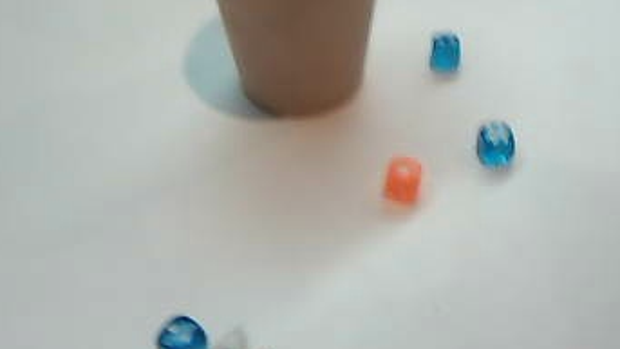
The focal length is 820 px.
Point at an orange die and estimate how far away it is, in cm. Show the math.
Position in the image: (403, 172)
Opposite edges: (398, 202), (407, 158)
Size in the image = sqrt((407 - 398)^2 + (202 - 158)^2) = 45 px
Real size: about 1.6 cm
Distance from the camera = focal length * real size / size in the image = 820 * 1.6 / 45 = 29.2 cm
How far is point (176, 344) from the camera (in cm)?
24.2
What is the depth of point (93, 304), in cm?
26.8
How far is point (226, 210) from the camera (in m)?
0.29
